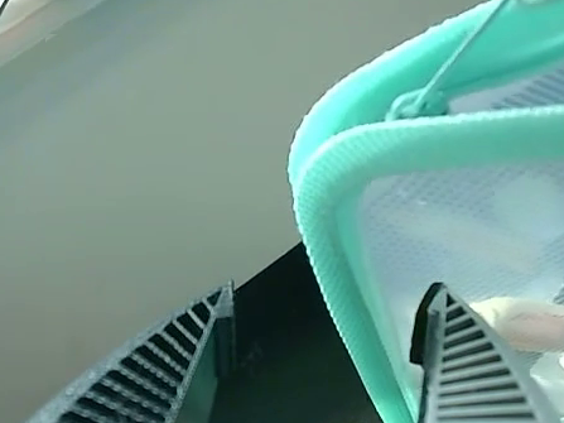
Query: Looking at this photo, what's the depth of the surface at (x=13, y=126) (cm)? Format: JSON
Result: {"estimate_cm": 39.0}
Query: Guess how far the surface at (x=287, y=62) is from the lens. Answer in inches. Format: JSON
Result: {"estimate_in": 16.9}
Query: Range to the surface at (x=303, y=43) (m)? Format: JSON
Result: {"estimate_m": 0.428}
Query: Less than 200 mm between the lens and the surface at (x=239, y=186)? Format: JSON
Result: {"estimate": false}
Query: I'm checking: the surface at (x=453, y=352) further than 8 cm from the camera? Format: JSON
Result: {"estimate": true}
